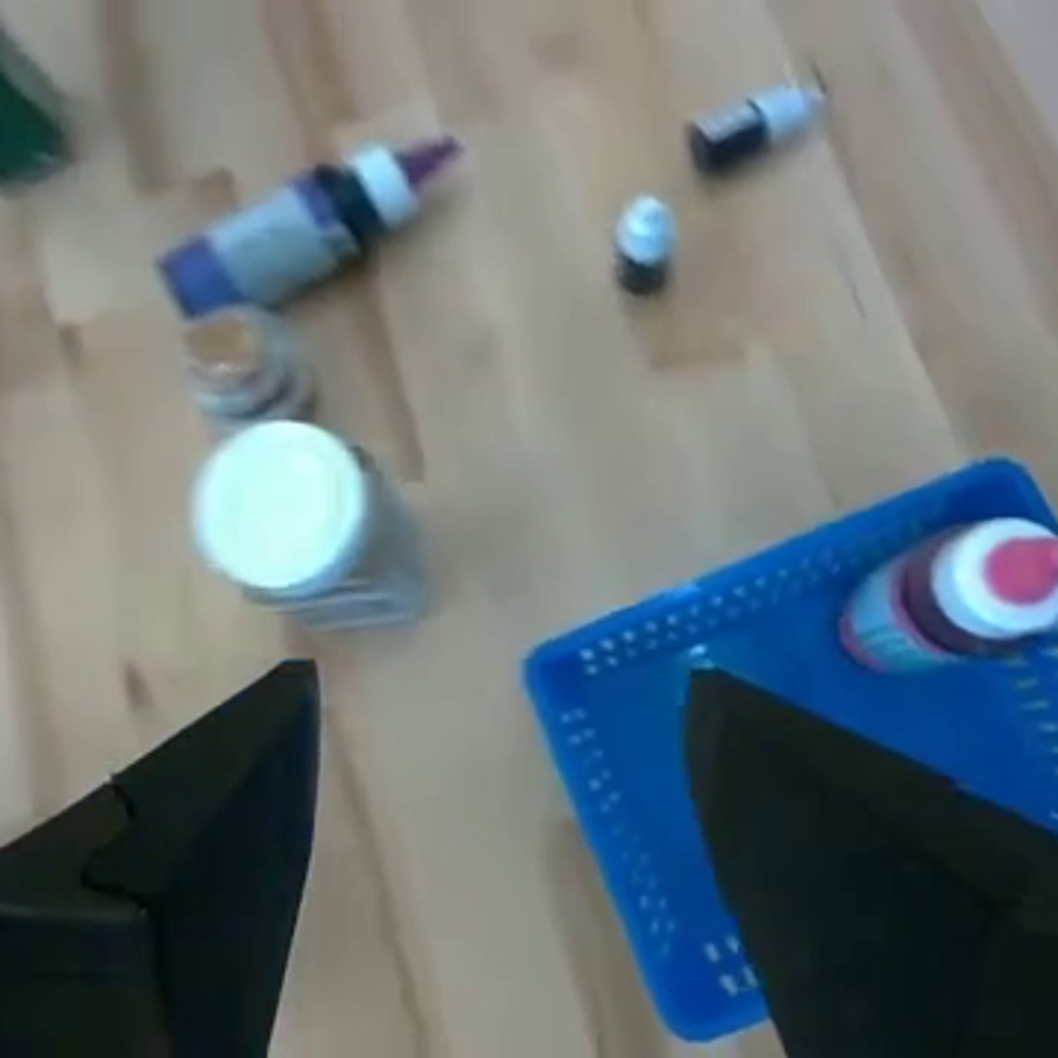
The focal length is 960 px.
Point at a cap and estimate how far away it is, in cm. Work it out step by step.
Position in the image: (280, 489)
Edges: (280, 421), (280, 595)
Size in the image = 595 - 421 = 174 px
True size ≈ 4.6 cm
Depth = focal length * true size / size in the image = 960 * 4.6 / 174 = 25.4 cm
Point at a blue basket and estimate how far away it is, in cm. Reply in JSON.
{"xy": [1038, 724], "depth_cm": 29.4}
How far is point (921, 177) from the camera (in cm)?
34.5
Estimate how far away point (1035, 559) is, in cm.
21.4
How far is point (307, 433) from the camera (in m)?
0.250
